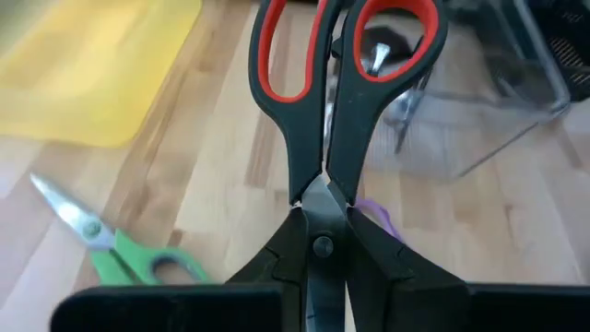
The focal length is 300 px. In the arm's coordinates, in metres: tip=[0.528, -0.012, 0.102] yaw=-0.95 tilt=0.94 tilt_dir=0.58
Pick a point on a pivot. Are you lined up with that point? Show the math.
Pivot: pixel (322, 246)
Where the gripper would land if it went straight down: (325, 220)
Gap right in the image ≈ -0.002 m
Gap up in the image ≈ -0.012 m
Image right, in the arm's axes = (cos(yaw), sin(yaw)) = (cos(-0.95), sin(-0.95)) = (0.582, -0.813)
Image up, in the arm's axes = (-sin(yaw), cos(yaw)) = (0.813, 0.582)
Move = gap right × image right + gap up × image up = -0.002 × (0.582, -0.813) + (-0.012) × (0.813, 0.582) = (-0.011, -0.005) m
Target = tip + move = (0.528, -0.012) + (-0.011, -0.005) = (0.517, -0.017) m
Length of the move = √((-0.011)² + (-0.005)²) = 0.012 m
Lined up (within 0.02 m)? 0.012 < 0.02, so yes
